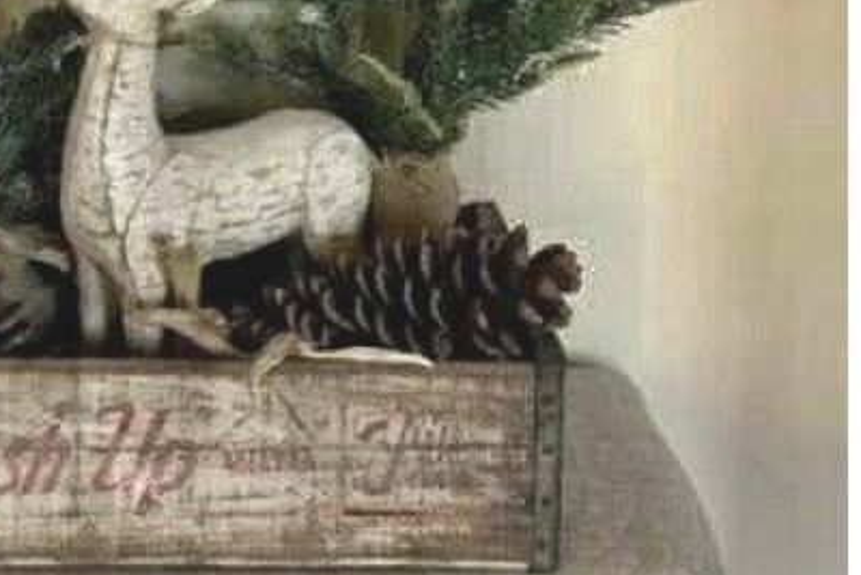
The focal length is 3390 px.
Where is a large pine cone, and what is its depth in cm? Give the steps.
Position in the image: (427, 296)
Endpoints: (233, 315), (580, 278)
Apparent size = √((580 − 233)² + (315 − 278)²) = 349 px
Real size ≈ 21.2 cm
Depth = focal length × real size / apparent size = 3390 × 21.2 / 349 = 205.9 cm
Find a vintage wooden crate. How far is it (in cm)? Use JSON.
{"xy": [175, 459], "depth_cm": 206.3}
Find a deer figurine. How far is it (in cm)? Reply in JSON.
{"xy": [192, 175], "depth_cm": 209.7}
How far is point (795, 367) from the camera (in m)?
2.228
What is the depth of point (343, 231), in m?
2.114
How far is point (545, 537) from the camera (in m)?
2.066
